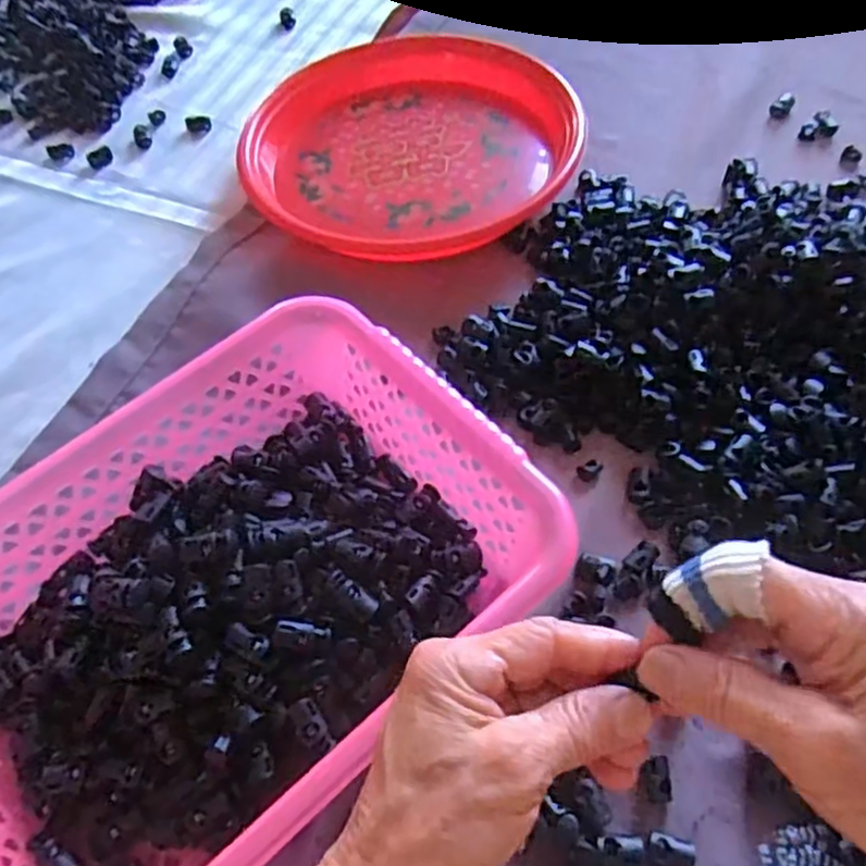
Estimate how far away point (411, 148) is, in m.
0.55
